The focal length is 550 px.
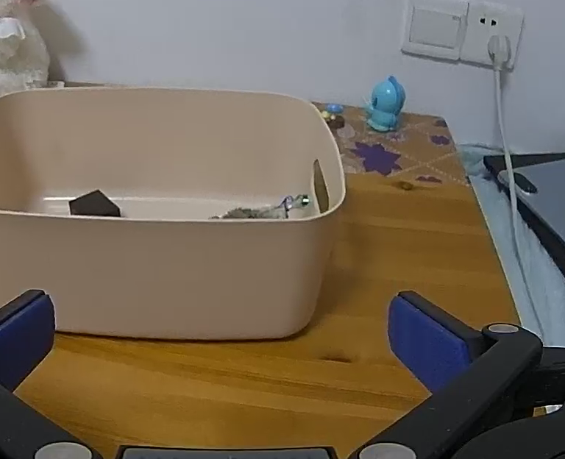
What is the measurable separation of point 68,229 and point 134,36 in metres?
0.518

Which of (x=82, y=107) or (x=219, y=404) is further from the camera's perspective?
(x=82, y=107)

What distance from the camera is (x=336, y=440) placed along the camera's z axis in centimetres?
33.2

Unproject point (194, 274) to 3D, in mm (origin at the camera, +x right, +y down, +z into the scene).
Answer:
(-54, 28, 336)

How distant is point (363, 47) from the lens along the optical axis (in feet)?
2.383

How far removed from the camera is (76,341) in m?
0.376

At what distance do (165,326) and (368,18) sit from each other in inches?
20.67

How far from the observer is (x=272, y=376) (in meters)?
0.373

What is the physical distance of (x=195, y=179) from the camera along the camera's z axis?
515mm

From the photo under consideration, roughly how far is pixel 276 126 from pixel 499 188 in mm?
382

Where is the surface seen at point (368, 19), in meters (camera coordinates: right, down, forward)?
(0.122, -0.282, 0.701)

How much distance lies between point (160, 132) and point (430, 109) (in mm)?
445

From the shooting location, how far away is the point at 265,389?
0.362 metres

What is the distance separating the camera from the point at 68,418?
32.2cm

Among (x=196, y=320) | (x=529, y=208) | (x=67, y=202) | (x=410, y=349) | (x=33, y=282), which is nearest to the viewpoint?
(x=410, y=349)

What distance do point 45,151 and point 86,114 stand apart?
5.8cm

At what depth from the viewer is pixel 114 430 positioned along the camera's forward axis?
0.321m

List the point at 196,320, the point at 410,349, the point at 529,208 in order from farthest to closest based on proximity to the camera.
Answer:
the point at 529,208, the point at 196,320, the point at 410,349

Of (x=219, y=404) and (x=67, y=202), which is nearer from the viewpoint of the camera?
(x=219, y=404)

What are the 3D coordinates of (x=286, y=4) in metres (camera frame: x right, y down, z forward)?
(0.009, -0.302, 0.696)

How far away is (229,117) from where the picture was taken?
48.5 cm

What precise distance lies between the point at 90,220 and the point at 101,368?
0.392 feet

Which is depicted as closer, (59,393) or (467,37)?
(59,393)
